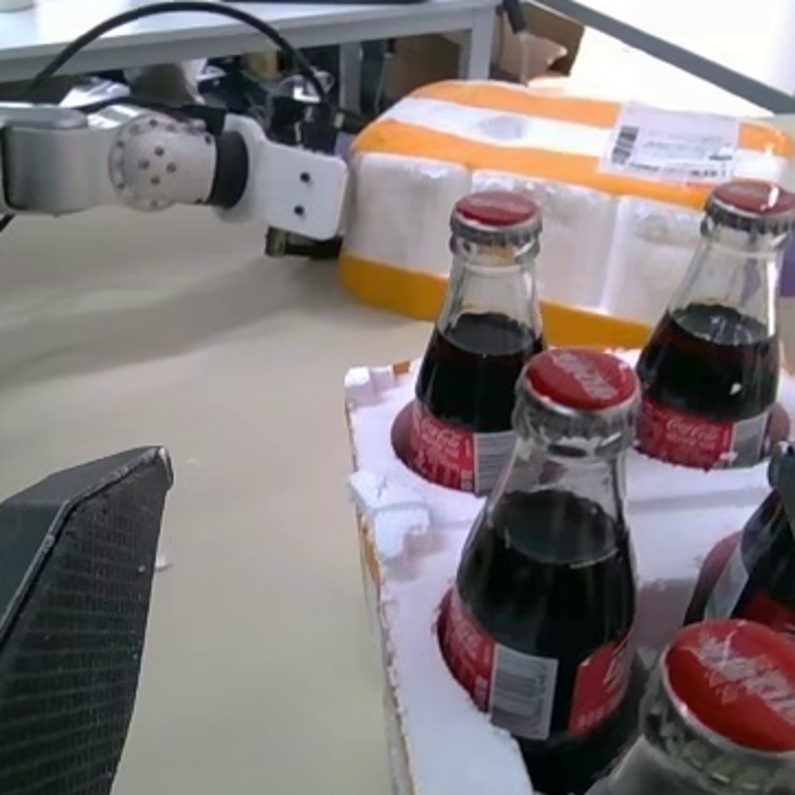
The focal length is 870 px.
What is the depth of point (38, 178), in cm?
47.8
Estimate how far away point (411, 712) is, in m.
0.230
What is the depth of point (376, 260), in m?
0.554
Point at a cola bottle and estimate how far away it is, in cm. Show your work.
Location: (488, 330)
Edges: (453, 486), (516, 193)
Size in the image = √((516 − 453)² + (486 − 193)²) = 300 px
Real size ≈ 9.8 cm
Depth = focal length × real size / size in the image = 870 × 9.8 / 300 = 28.4 cm
